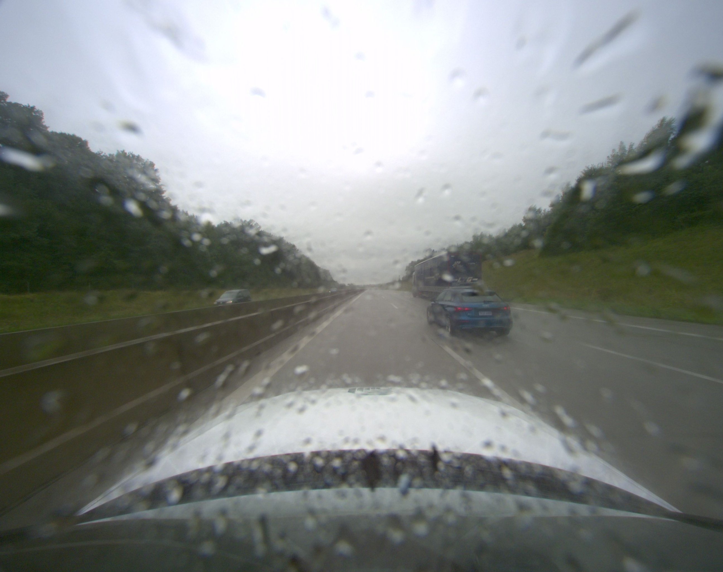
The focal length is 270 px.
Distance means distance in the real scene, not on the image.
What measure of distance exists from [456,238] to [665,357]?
14.6 m

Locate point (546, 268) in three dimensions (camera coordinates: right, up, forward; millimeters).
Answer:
(20976, 1790, 31609)

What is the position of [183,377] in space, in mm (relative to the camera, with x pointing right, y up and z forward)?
(-2517, -1258, 3718)

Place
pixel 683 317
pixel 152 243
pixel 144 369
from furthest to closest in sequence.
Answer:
pixel 152 243 > pixel 683 317 > pixel 144 369

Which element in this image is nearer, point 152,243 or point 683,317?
point 683,317

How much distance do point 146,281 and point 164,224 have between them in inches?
504

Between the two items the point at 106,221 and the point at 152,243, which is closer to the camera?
the point at 106,221

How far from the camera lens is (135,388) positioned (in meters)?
3.05

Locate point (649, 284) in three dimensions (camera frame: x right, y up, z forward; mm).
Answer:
(16909, -7, 16159)

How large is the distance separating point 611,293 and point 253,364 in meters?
22.2

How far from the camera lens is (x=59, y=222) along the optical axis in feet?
110

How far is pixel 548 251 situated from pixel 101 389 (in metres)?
43.2

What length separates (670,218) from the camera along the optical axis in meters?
22.4

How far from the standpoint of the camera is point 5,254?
94.8 ft

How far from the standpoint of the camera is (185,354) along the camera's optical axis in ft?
12.9

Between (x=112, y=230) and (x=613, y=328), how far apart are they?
57.1 metres

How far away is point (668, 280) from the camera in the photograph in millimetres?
15691

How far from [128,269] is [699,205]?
66.9 metres

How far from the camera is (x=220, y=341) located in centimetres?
482

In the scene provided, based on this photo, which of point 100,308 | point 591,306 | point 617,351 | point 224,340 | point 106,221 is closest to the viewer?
point 224,340

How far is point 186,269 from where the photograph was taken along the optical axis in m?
56.0

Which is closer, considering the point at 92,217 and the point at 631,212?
the point at 631,212

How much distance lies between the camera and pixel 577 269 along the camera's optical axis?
2619 centimetres
